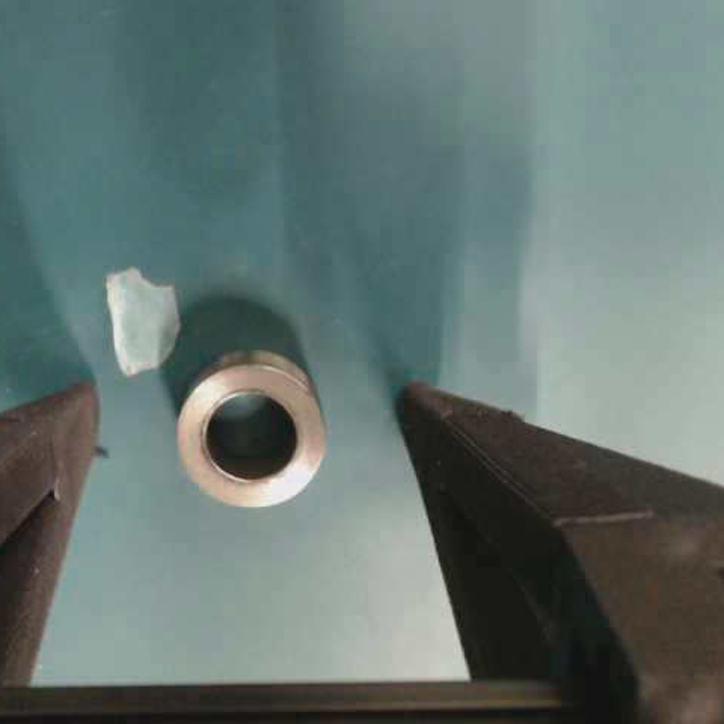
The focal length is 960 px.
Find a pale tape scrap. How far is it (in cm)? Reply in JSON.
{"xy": [141, 317], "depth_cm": 16.8}
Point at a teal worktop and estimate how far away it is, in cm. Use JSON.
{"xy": [596, 227], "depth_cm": 16.6}
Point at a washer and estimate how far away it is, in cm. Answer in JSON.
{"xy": [249, 430], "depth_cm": 17.0}
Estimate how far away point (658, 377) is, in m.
0.173
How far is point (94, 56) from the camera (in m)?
0.159
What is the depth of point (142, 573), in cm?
17.9
